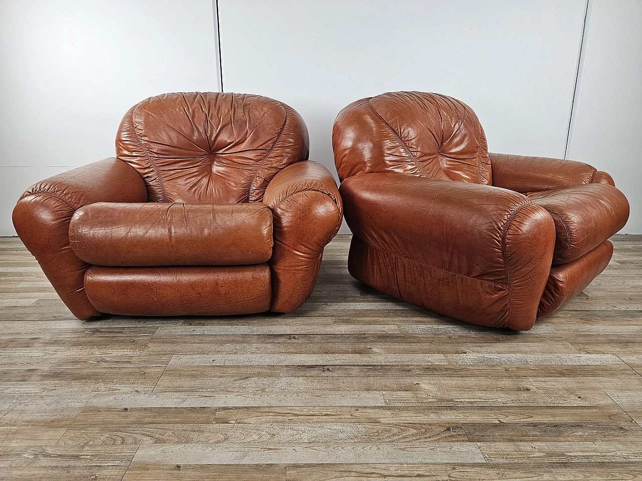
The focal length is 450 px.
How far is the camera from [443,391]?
1.50m

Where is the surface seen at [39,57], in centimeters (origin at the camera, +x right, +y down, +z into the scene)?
(-188, -123, 303)

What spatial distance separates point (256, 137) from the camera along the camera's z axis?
2.47 m

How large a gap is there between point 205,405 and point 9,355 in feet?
2.89

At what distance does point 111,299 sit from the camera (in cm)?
189

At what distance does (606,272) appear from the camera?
2.63m

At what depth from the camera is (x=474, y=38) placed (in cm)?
312

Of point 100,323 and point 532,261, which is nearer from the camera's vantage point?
point 532,261

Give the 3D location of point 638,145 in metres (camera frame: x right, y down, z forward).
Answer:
(2.35, -0.71, 3.35)

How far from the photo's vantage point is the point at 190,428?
4.35ft

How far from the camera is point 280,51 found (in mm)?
3088

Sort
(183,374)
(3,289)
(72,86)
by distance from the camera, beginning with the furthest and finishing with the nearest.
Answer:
(72,86) > (3,289) > (183,374)

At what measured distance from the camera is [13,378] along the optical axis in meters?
1.58

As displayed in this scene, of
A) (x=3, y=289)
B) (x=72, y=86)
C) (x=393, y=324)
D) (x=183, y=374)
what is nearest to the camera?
(x=183, y=374)

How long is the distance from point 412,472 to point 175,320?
126 cm

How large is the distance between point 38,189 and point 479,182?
2.15 m

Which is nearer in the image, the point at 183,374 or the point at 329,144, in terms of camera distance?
the point at 183,374

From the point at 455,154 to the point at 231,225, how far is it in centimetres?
139

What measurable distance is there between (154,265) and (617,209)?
81.3 inches

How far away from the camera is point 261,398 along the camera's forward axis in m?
1.47

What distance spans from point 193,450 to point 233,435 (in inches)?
4.6

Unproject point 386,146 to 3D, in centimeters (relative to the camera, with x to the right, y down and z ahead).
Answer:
(33, -47, 227)

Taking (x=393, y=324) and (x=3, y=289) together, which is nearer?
(x=393, y=324)
